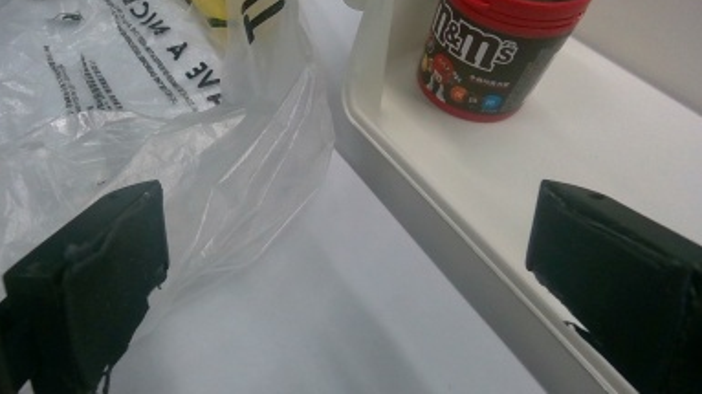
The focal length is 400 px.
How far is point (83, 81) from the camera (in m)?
0.222
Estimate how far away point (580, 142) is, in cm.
21.9
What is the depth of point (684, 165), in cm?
21.3
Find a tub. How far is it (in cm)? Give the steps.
Position in the image: (503, 32)
Edges: (436, 9), (560, 48)
Size in pixels = √((560 - 436)² + (48 - 9)²) = 130 px
True size ≈ 6.0 cm
Distance from the camera = focal length · true size / size in pixels = 400 · 6.0 / 130 = 18.5 cm
